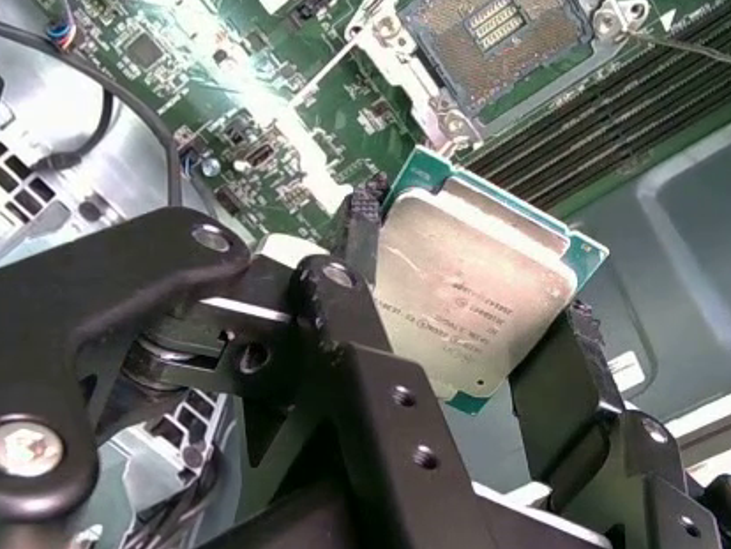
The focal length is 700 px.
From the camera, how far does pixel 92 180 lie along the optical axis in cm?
34.0

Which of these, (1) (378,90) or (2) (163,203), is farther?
(2) (163,203)

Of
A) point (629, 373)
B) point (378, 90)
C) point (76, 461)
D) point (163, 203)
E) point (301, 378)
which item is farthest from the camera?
point (163, 203)

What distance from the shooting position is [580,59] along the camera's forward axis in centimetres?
28.0

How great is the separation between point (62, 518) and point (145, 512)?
0.908 ft

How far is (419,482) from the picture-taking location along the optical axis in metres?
0.075

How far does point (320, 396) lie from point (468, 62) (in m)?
0.219

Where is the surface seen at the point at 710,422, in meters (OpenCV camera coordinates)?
(0.095, 0.041, 0.183)

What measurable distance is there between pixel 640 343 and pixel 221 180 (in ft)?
0.633

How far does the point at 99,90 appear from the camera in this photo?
0.317 metres

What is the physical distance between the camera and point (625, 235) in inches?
11.10

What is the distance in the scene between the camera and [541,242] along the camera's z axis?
14.5cm

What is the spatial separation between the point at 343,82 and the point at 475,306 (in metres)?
0.173

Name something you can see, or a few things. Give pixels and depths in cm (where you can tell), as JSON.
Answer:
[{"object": "thin metal lever", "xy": [701, 48]}, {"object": "cpu", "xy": [468, 300], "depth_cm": 14.7}]

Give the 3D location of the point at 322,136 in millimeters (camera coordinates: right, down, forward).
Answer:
(-18, -59, 308)

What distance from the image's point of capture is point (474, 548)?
0.069m

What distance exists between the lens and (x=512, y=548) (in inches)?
3.13

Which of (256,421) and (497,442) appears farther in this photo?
(497,442)
